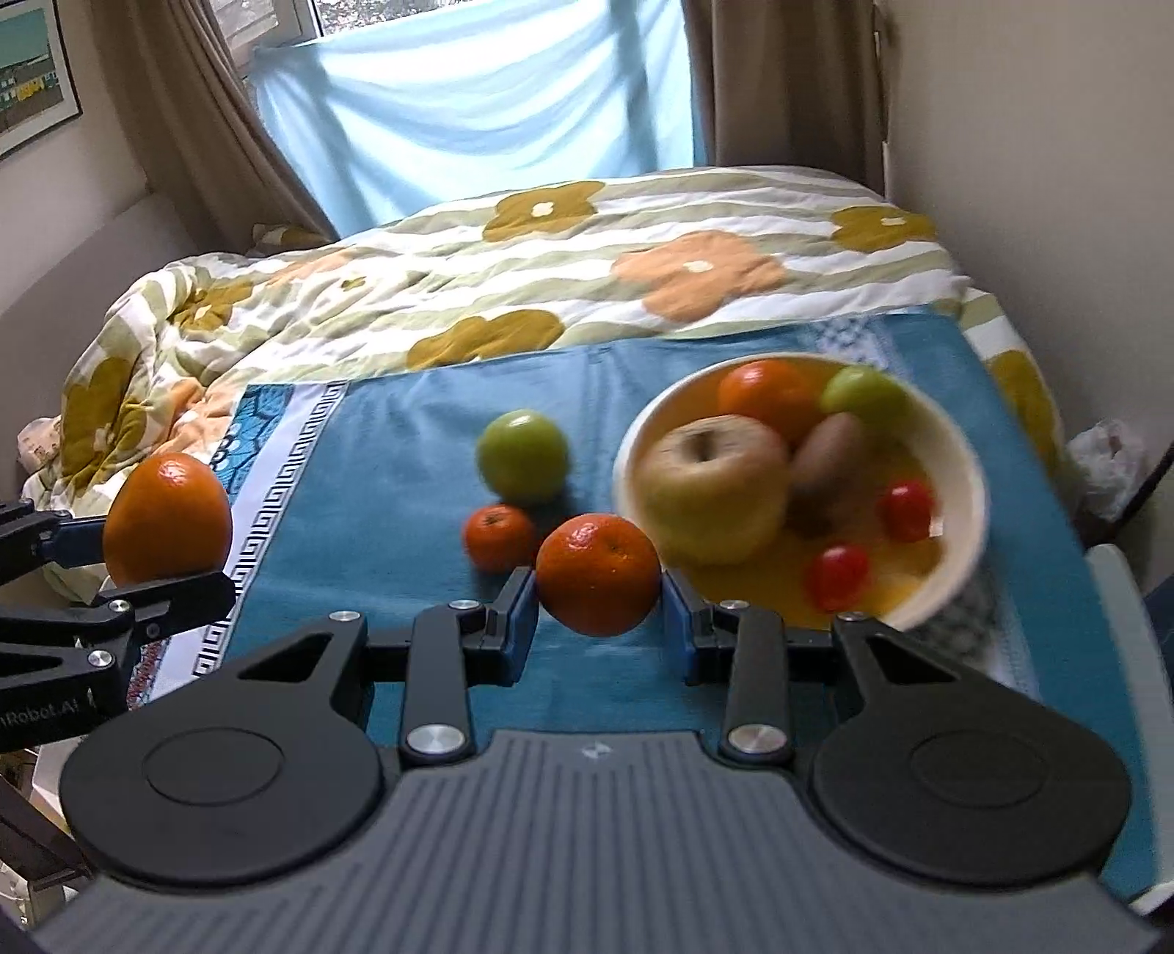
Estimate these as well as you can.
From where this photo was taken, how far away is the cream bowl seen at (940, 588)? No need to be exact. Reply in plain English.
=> The cream bowl seen at (940, 588) appears at a camera distance of 0.21 m.
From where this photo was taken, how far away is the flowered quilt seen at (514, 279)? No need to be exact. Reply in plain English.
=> The flowered quilt seen at (514, 279) appears at a camera distance of 0.95 m.
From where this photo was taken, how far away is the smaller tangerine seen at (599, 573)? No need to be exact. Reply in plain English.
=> The smaller tangerine seen at (599, 573) appears at a camera distance of 0.13 m.
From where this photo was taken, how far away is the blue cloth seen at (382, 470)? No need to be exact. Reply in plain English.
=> The blue cloth seen at (382, 470) appears at a camera distance of 0.38 m.
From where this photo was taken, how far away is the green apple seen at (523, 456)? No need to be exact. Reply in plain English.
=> The green apple seen at (523, 456) appears at a camera distance of 0.31 m.
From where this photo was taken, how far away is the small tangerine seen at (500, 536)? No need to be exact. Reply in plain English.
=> The small tangerine seen at (500, 536) appears at a camera distance of 0.29 m.
